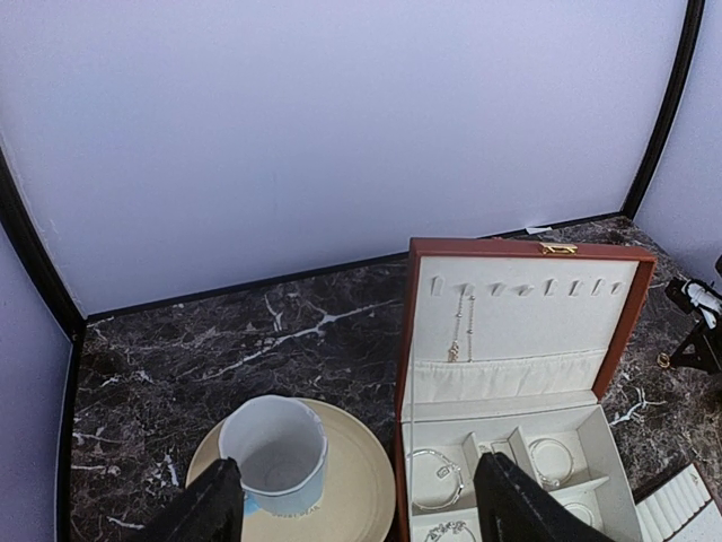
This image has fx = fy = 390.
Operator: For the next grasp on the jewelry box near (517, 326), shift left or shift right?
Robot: To reach the jewelry box near (517, 326), the hand has to go right.
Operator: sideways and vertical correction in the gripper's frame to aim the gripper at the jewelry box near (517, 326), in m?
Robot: The sideways and vertical offset from the gripper's axis to the jewelry box near (517, 326) is 0.143 m to the right and 0.086 m down.
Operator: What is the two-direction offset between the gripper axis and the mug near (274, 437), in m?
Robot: The alignment correction needed for the mug near (274, 437) in the tool frame is 0.071 m to the left and 0.172 m down.
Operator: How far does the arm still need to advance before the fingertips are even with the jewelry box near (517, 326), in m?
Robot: Measured along the approach axis, the fingertips are short of the jewelry box near (517, 326) by 0.211 m.
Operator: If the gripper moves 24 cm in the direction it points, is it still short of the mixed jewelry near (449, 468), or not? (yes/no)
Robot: no
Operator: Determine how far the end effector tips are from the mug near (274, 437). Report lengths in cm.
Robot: From the end effector fingertips to the mug near (274, 437) it is 24.9 cm.
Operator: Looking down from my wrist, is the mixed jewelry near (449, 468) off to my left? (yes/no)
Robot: no
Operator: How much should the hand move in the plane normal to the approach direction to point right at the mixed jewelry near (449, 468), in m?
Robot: The sideways and vertical offset from the gripper's axis to the mixed jewelry near (449, 468) is 0.096 m to the right and 0.237 m down.
